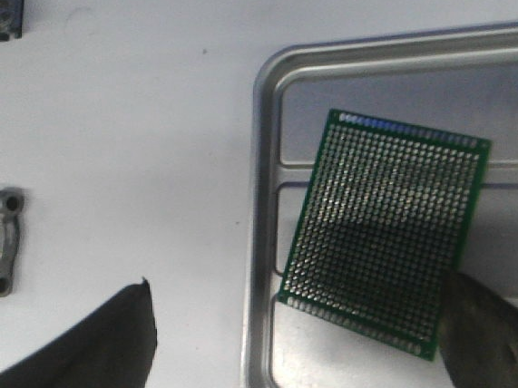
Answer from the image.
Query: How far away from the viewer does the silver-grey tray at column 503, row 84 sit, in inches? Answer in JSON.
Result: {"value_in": 6.3}
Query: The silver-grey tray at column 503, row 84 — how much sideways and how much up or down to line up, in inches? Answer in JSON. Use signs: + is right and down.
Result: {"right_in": 2.9, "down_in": -2.0}
